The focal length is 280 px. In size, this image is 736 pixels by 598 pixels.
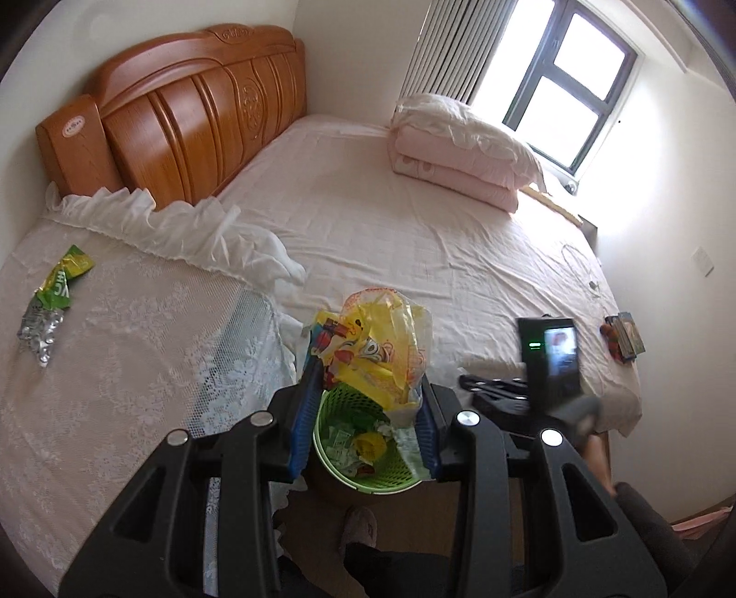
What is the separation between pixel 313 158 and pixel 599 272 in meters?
1.637

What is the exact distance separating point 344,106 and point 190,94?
114.6 centimetres

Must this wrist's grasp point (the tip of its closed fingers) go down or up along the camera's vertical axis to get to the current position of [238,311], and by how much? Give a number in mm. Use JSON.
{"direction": "up", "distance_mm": 23}

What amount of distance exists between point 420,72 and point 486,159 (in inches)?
41.91

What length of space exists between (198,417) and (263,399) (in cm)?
11.3

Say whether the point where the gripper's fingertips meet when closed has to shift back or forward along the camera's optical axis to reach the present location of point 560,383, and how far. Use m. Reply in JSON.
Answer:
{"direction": "forward", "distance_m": 0.063}

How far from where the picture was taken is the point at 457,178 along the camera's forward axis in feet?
3.685

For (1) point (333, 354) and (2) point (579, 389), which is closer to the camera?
(1) point (333, 354)

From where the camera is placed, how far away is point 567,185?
196.4 cm

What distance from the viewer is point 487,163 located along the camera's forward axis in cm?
102.3

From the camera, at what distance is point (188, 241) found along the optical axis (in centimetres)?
29.3

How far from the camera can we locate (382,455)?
650mm

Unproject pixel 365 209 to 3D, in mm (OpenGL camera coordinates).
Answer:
(9, 308, -942)

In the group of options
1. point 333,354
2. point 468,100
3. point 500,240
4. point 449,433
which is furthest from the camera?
point 468,100

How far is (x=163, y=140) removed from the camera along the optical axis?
1.600 feet

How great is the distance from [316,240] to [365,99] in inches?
46.78

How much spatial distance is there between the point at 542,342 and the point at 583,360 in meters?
0.880

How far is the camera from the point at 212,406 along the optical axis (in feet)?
0.716

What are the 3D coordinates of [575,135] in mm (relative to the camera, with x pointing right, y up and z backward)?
(1951, 1511, -1730)

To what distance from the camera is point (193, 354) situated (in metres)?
0.230

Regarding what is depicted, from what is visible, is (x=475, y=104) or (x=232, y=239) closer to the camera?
(x=232, y=239)

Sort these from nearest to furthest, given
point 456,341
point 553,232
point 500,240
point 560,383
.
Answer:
point 560,383, point 456,341, point 500,240, point 553,232

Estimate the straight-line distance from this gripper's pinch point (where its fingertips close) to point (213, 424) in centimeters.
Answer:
17.6

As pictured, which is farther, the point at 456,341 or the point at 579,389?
the point at 456,341

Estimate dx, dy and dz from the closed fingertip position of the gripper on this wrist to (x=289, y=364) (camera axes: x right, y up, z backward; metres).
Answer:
(-0.117, -0.067, -0.302)

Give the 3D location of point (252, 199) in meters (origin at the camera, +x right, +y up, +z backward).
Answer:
(-0.367, 0.332, -0.848)

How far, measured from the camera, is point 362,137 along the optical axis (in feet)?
4.340
